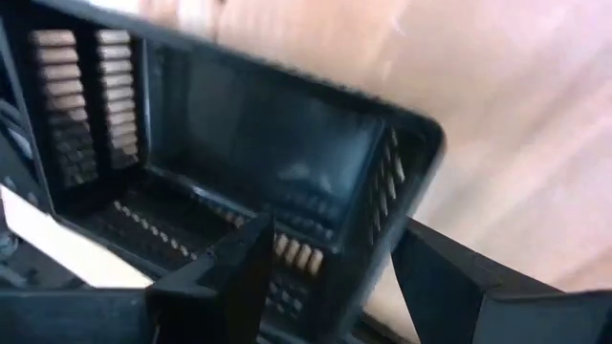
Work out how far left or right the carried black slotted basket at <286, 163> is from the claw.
For the carried black slotted basket at <286, 163>: 0.022 m to the left.
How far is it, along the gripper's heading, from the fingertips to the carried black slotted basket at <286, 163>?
Roughly 0.065 m ahead of the tips.
